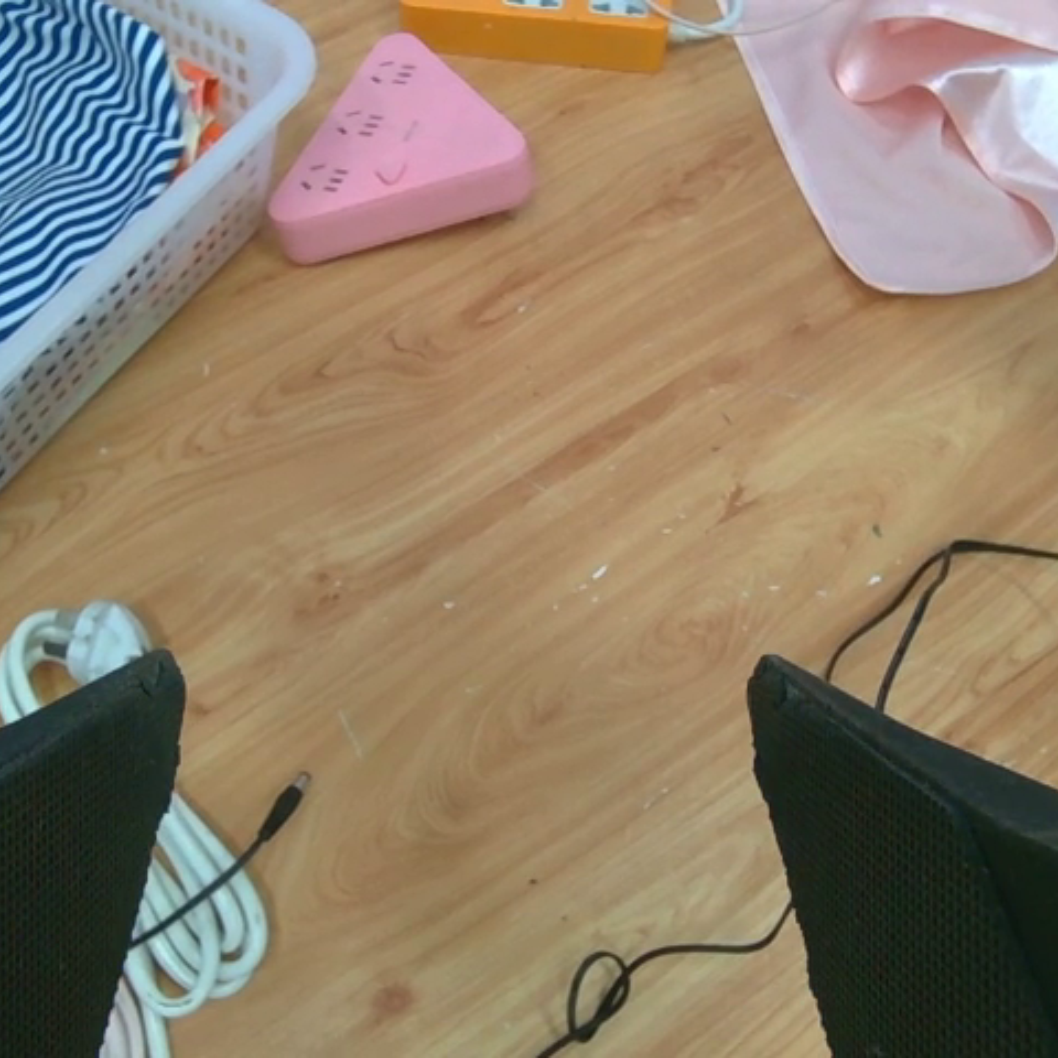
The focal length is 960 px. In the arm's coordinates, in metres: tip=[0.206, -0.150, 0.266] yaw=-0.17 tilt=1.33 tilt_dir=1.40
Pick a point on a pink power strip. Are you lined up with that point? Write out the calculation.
Pink power strip: pixel (411, 166)
Going straight down, the gripper lands at: (467, 868)
Error right in the picture ≈ -0.032 m
Error up in the picture ≈ 0.330 m
Picture right, in the arm's axes = (cos(yaw), sin(yaw)) = (cos(-0.17), sin(-0.17)) = (0.986, -0.169)
Picture up, in the arm's axes = (-sin(yaw), cos(yaw)) = (0.169, 0.986)
Move = error right × picture right + error up × picture up = -0.032 × (0.986, -0.169) + 0.330 × (0.169, 0.986) = (0.024, 0.331) m
Target = tip + move = (0.206, -0.150) + (0.024, 0.331) = (0.230, 0.181) m
Length of the move = √(0.024² + 0.331²) = 0.332 m
Lined up (within 0.02 m)? 0.332 ≥ 0.02, so no
